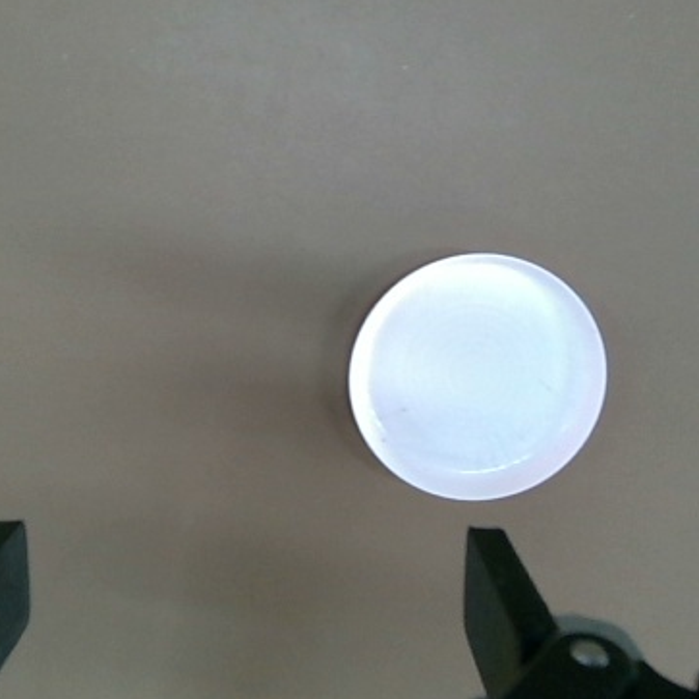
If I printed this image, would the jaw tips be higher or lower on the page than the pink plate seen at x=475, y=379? lower
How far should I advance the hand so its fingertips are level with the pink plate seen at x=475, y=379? roughly 0.384 meters
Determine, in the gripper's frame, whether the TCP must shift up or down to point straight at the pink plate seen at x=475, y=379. down
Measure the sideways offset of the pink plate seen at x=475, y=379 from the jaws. right: 0.143 meters
